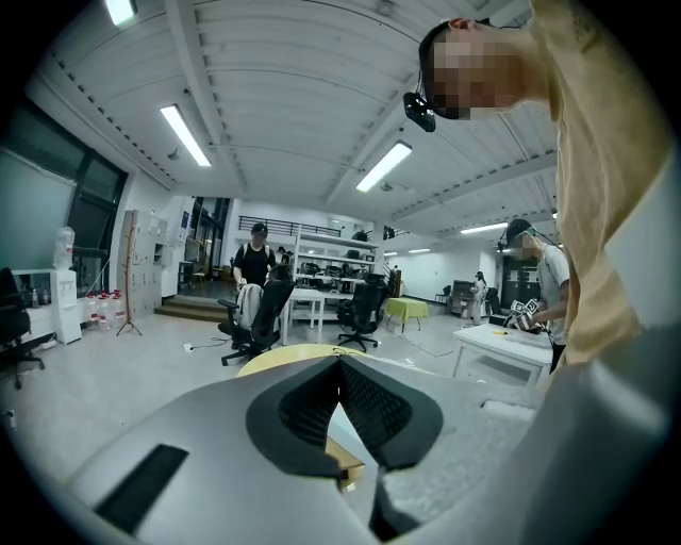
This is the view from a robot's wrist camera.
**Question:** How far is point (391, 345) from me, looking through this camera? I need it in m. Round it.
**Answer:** 2.6 meters.

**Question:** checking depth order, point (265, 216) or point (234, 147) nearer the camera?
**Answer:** Point (234, 147).

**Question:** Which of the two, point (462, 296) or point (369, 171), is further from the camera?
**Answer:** Point (462, 296).

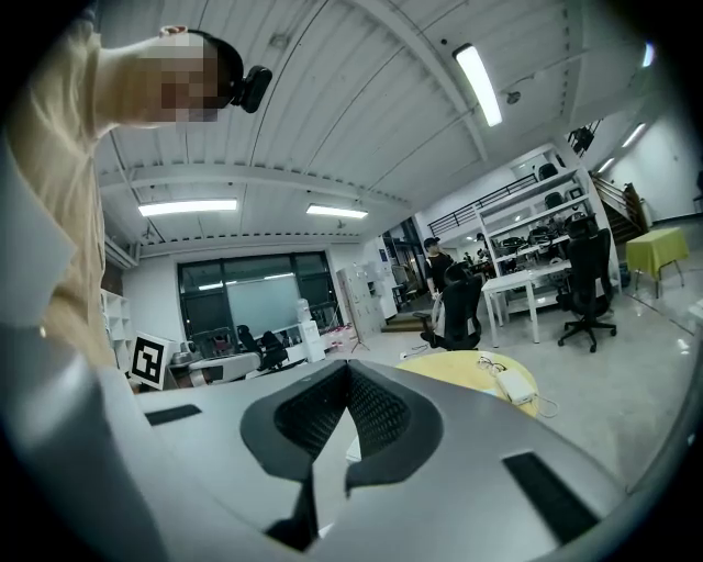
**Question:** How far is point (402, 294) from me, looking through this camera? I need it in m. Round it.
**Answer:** 5.9 meters.

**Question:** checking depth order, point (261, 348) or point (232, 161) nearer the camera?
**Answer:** Point (232, 161).

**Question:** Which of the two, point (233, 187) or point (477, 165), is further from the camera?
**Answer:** Point (477, 165).

